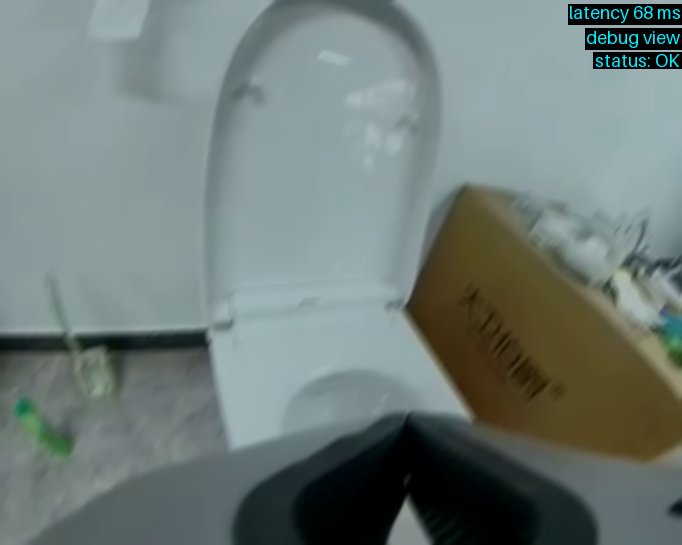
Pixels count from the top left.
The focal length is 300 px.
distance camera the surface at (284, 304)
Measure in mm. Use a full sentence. The surface at (284, 304) lies at roughly 526 mm from the camera.
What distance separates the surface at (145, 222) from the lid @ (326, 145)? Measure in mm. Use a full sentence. A straight line from the surface at (145, 222) to the lid @ (326, 145) would be 481 mm long.
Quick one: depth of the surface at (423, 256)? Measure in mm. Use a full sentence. The surface at (423, 256) has a depth from the camera of 969 mm.
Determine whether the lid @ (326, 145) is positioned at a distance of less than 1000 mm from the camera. yep
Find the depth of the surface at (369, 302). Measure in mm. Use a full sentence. From where the picture was taken, the surface at (369, 302) is about 595 mm away.
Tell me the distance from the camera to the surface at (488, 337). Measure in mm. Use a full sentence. The surface at (488, 337) lies at roughly 691 mm from the camera.
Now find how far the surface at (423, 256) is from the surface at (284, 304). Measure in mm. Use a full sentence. The distance from the surface at (284, 304) to the surface at (423, 256) is 587 mm.
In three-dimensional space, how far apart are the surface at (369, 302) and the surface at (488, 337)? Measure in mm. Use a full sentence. The 3D distance between the surface at (369, 302) and the surface at (488, 337) comes to 348 mm.
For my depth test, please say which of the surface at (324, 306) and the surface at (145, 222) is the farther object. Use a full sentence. Comparing how far the surface at (324, 306) and the surface at (145, 222) are from the camera, the farther is the surface at (145, 222).
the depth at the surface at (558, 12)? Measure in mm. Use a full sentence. Measured from the camera, the surface at (558, 12) is 481 mm away.
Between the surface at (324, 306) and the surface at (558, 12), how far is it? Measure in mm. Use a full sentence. The Euclidean distance from the surface at (558, 12) to the surface at (324, 306) measures 913 mm.
